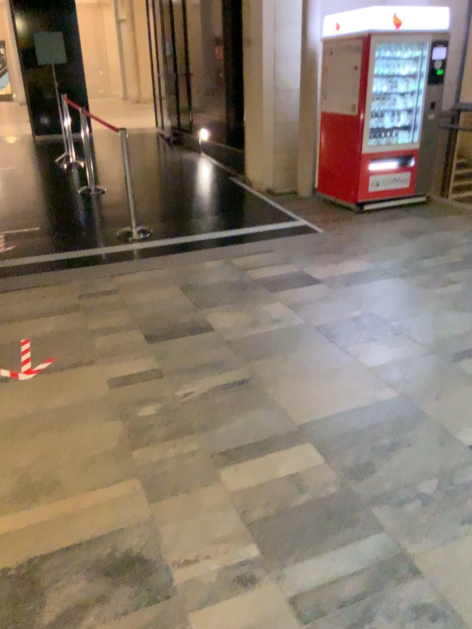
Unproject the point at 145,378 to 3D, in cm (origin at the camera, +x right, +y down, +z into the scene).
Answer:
(-50, 39, 287)

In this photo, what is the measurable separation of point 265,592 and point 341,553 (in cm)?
30

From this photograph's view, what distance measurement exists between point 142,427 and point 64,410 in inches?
17.6

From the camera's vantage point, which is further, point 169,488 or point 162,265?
point 162,265

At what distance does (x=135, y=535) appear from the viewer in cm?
188

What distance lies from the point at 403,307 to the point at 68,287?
2.54 meters

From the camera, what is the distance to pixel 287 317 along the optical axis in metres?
3.53

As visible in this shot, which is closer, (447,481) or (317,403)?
(447,481)

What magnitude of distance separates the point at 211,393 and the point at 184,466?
565 millimetres

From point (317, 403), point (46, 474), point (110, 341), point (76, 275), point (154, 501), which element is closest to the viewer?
point (154, 501)

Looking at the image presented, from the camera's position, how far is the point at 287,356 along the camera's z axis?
9.99 feet

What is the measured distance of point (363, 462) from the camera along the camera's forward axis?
2.20m

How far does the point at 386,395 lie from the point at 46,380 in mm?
1823

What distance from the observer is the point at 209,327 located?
342cm

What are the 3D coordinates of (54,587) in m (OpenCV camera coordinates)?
(-0.59, 0.91, 1.69)

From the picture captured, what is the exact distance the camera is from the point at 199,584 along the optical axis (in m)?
1.69

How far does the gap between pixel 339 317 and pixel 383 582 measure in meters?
2.02

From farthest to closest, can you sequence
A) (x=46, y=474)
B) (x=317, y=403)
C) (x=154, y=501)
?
1. (x=317, y=403)
2. (x=46, y=474)
3. (x=154, y=501)

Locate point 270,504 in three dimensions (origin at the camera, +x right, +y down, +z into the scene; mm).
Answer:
(137, 757, 2004)

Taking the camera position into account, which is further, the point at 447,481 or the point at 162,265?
the point at 162,265

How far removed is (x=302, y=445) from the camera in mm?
2316

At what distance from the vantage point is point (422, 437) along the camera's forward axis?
7.65 ft

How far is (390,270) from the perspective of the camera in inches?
171
